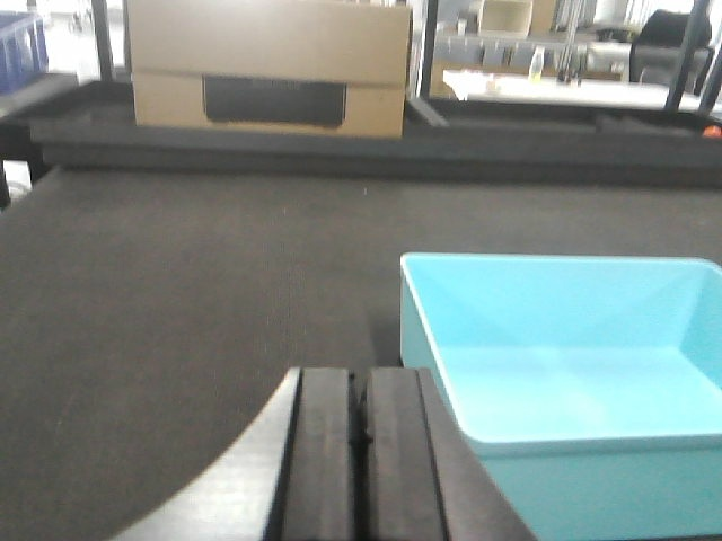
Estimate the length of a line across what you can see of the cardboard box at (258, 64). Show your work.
Physical size ≈ 44.5 cm
Edges: (132, 59), (406, 70)
Apparent size = √((406 − 132)² + (70 − 59)²) = 274 px
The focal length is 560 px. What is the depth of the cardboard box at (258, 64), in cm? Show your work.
Distance = focal length × physical size ÷ apparent size = 560 × 44.5 ÷ 274 = 90.9 cm
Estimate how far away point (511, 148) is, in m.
1.024
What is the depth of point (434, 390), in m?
0.102
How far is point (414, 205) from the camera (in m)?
0.886
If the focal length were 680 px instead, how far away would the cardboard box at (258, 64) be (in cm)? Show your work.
Distance = focal length × physical size ÷ apparent size = 680 × 44.5 ÷ 274 = 110.4 cm
